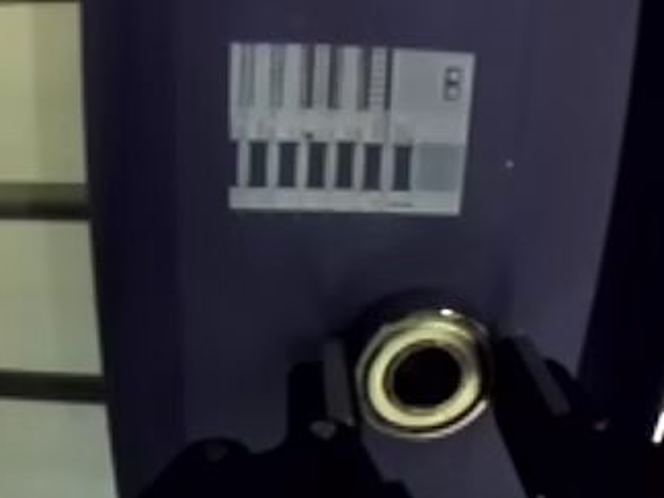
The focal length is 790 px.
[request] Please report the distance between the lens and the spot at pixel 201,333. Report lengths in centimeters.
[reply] 17.7cm.
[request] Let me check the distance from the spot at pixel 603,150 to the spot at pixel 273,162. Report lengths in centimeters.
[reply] 7.3cm.
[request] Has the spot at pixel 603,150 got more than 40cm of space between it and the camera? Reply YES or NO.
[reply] NO.
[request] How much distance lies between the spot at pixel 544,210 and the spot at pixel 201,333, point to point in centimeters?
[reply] 8.2cm.
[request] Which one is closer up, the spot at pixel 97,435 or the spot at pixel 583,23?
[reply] The spot at pixel 583,23.
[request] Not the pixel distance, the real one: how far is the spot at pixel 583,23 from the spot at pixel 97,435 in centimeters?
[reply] 15.4cm.
